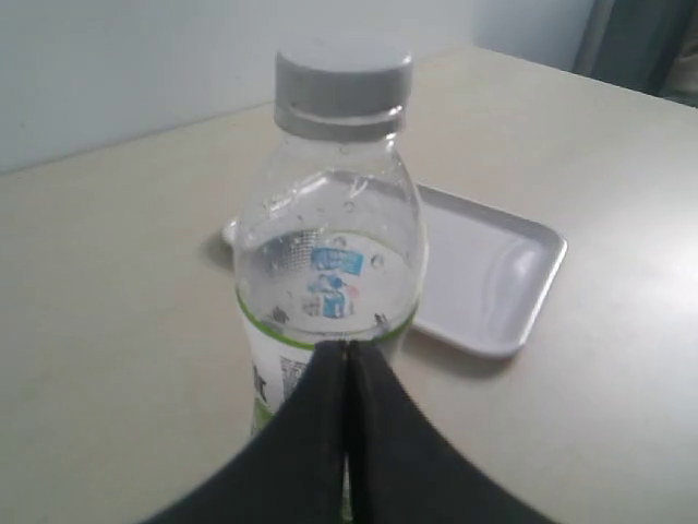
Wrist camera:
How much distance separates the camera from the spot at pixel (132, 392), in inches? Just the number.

12.9

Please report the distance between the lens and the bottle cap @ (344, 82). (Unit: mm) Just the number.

175

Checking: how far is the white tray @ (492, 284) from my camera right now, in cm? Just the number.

43.1

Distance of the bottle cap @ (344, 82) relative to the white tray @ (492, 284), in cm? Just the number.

29.5

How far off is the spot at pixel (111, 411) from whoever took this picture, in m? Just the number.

0.316

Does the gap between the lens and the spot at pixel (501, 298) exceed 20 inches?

no

